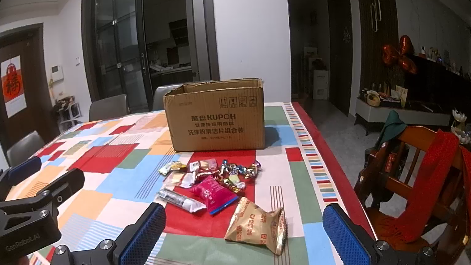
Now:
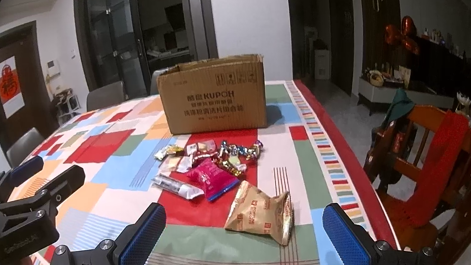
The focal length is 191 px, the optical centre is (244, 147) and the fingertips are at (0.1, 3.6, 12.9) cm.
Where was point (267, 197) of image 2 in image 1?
[264, 212]
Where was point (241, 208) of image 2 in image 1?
[240, 221]
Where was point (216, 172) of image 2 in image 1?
[217, 189]
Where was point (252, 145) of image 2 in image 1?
[251, 164]
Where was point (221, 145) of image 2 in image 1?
[222, 164]
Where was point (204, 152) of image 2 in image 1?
[206, 169]
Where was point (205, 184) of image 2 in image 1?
[207, 199]
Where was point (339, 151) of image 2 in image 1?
[331, 171]
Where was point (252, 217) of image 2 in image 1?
[249, 228]
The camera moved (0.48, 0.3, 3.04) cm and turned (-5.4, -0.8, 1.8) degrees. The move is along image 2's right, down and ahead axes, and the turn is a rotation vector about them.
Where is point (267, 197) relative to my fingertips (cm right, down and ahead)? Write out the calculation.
Same point in image 1: (264, 212)
Lens distortion: small
Corrected for the turn = (264, 212) rotated by (5.4, 0.8, -1.8) degrees = (268, 192)
Disparity in y = 192 - 197 = -5 px, too small to triangulate
Estimated depth ≈ 21.3 cm
Right of the camera ≈ 2.7 cm
Down from the camera ≈ 5.8 cm
Offset = (right, down, depth) - fingertips = (2.7, 5.8, 21.3) - (0.1, 3.6, 12.9) = (2.6, 2.2, 8.4) cm
Between the fingers? no
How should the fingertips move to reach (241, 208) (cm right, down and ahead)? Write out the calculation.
Same point in image 1: (240, 221)
Lens distortion: small
Corrected for the turn = (240, 221) rotated by (5.4, 0.8, -1.8) degrees = (245, 201)
Disparity in y = 201 - 208 = -7 px, too small to triangulate
Estimated depth ≈ 21.5 cm
Right of the camera ≈ -0.4 cm
Down from the camera ≈ 7.2 cm
Offset = (right, down, depth) - fingertips = (-0.4, 7.2, 21.5) - (0.1, 3.6, 12.9) = (-0.5, 3.6, 8.6) cm
Between the fingers? no
